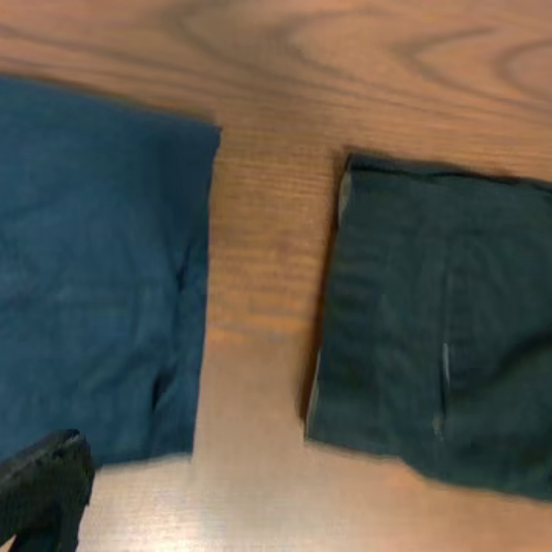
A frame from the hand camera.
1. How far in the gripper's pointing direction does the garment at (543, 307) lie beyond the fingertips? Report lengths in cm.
Roughly 28 cm ahead of the tips.
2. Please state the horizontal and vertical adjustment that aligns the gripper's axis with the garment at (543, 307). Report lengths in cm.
The in-plane displacement from the gripper axis to the garment at (543, 307) amounts to 18 cm to the right and 13 cm down.
